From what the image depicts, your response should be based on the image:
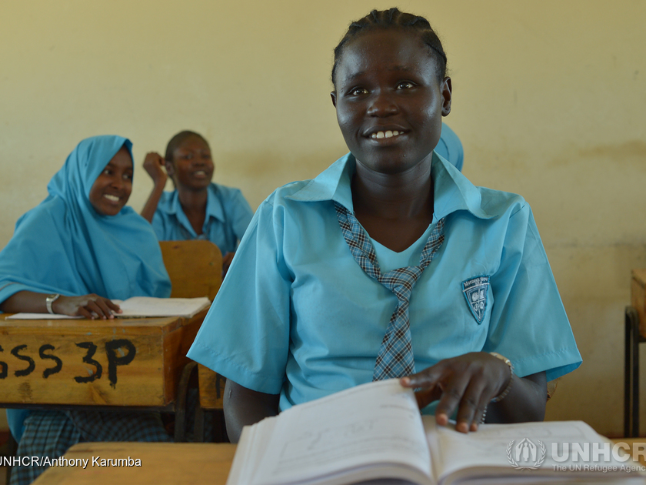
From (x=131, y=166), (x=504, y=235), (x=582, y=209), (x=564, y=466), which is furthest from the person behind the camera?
(x=582, y=209)

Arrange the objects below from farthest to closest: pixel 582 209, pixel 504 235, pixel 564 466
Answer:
pixel 582 209, pixel 504 235, pixel 564 466

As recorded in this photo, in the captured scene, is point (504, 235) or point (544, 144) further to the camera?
point (544, 144)

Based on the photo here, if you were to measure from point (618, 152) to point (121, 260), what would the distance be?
95.0 inches

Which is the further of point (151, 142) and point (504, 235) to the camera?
point (151, 142)

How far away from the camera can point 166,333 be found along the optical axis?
146 centimetres

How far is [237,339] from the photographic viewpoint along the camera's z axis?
0.95 meters

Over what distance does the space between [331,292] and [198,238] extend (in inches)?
91.7

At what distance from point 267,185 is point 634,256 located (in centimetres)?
195

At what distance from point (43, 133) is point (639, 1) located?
3209 millimetres

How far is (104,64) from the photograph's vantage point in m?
2.99

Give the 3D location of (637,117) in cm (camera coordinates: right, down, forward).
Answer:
(156, -62, 272)

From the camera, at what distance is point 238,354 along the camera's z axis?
0.94 metres

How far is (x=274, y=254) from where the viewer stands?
3.10ft

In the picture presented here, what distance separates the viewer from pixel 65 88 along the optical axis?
3.01 m

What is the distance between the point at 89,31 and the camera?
2.99 m

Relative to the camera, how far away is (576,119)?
9.03ft

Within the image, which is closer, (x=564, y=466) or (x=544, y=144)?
(x=564, y=466)

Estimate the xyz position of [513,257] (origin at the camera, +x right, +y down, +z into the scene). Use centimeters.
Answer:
(33, 3, 94)

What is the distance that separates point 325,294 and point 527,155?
88.4 inches

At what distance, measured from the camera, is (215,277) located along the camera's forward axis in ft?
7.14

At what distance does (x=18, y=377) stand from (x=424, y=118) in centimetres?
130

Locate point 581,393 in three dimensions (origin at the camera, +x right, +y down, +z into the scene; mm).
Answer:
(1336, 783, 2829)
